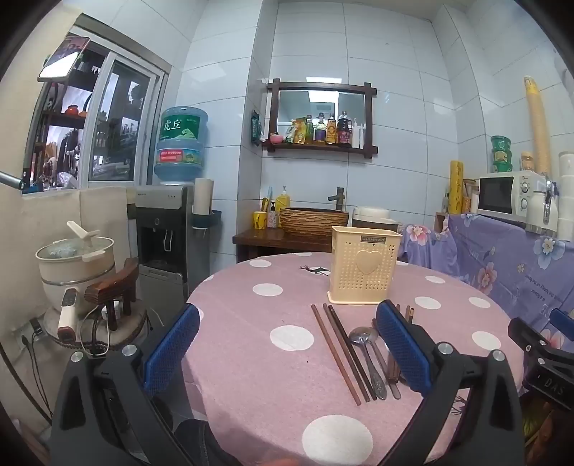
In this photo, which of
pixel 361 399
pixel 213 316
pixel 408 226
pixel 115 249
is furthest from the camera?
pixel 408 226

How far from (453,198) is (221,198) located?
1433 mm

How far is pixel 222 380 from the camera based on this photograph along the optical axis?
8.61 inches

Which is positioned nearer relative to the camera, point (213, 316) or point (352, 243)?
point (213, 316)

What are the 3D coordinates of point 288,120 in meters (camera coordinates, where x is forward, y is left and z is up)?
(1.399, -0.004, 0.854)

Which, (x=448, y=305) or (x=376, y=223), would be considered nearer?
(x=448, y=305)

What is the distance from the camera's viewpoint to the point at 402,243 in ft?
3.240

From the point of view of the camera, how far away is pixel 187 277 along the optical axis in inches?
38.95

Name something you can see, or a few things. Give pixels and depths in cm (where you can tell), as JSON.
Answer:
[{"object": "cream perforated utensil holder", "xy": [363, 267], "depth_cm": 42.2}, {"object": "wooden sink stand", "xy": [283, 238], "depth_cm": 110.7}, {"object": "pot", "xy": [77, 258]}, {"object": "round pink polka-dot table", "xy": [251, 358], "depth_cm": 26.7}, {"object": "water dispenser", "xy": [163, 229]}]

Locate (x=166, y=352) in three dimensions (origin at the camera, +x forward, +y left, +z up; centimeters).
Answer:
(7.0, 4.8, -4.5)

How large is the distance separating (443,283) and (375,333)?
0.394m

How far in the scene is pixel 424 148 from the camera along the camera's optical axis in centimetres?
126.2

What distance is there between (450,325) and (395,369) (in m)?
0.208

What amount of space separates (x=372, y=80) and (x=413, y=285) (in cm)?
150.2

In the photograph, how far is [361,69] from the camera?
1.211 m

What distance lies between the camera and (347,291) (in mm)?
438

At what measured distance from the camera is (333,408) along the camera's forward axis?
18.5 centimetres

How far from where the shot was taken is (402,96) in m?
1.206
